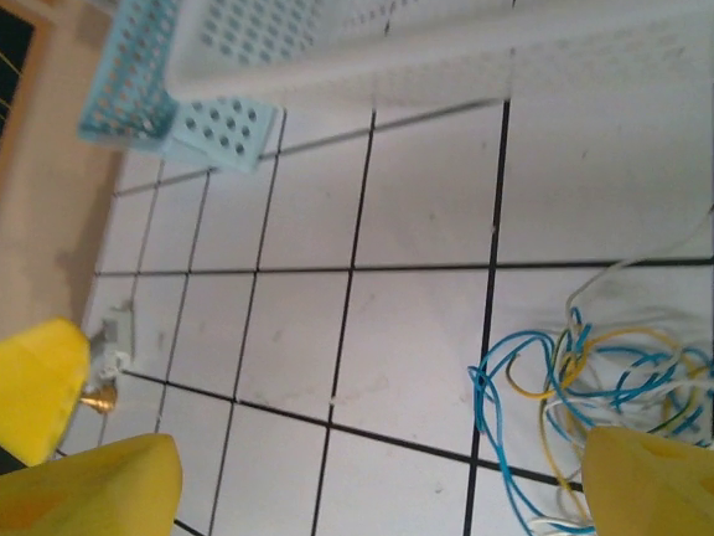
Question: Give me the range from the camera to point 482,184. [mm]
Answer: The depth is 276 millimeters.

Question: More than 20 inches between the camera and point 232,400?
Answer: Nope

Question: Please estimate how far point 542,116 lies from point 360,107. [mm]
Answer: The distance is about 127 millimeters.

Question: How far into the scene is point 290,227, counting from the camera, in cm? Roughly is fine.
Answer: I'd estimate 38 centimeters.

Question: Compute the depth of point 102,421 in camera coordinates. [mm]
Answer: The camera is 495 millimeters from point 102,421.

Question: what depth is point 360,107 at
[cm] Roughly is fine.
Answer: Its depth is about 34 centimeters.

